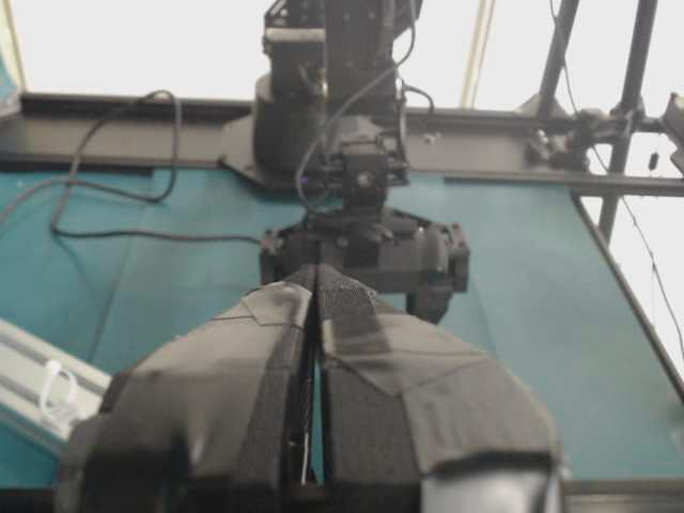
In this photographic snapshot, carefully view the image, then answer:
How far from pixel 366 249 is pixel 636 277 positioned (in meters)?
0.380

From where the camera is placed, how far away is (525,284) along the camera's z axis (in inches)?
26.36

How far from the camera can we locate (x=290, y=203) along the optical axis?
759 millimetres

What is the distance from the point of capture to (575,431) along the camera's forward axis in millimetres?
531

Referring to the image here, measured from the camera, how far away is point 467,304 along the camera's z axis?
64.0 cm

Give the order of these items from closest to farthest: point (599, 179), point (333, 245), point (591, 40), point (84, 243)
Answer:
point (333, 245), point (84, 243), point (599, 179), point (591, 40)

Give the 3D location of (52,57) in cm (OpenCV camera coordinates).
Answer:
(-58.5, -41.1, 143.6)

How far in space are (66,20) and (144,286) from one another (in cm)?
98.9

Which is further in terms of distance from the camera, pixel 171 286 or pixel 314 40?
pixel 314 40

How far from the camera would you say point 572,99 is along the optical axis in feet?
2.976

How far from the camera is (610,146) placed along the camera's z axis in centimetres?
89.3

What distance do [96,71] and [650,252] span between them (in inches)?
46.07

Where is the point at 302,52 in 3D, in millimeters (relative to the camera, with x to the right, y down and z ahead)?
(-28, -213, 729)

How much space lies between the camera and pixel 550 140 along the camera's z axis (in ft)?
2.985

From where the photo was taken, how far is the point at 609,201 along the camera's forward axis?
0.817 m

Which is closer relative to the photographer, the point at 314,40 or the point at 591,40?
the point at 314,40

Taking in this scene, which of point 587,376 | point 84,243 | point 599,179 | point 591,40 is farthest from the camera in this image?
point 591,40

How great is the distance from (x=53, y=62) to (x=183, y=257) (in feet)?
3.214

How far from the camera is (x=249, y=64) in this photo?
4.696 feet

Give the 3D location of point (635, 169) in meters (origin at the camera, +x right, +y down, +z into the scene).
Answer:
(0.396, -0.106, 0.878)

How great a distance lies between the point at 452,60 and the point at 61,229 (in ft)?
3.237

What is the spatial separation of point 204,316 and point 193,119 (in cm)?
41.6

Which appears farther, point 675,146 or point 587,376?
point 675,146
